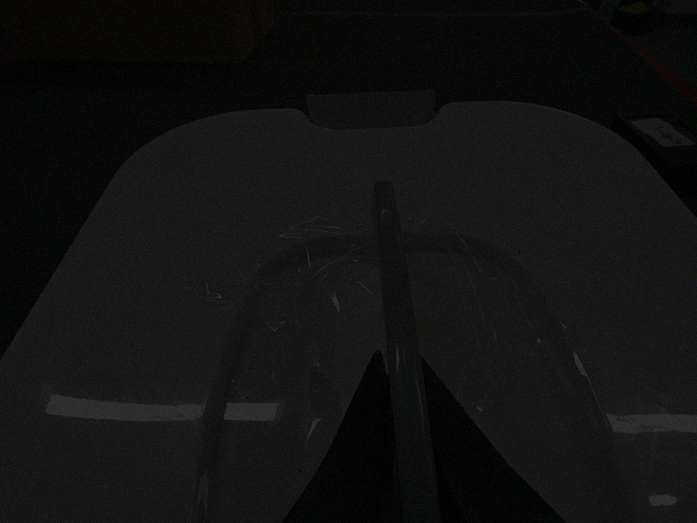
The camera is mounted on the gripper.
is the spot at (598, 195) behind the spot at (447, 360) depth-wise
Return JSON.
{"value": true}
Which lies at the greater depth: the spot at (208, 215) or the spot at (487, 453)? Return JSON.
{"value": "spot at (208, 215)"}
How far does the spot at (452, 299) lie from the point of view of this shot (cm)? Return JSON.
{"value_cm": 13.8}
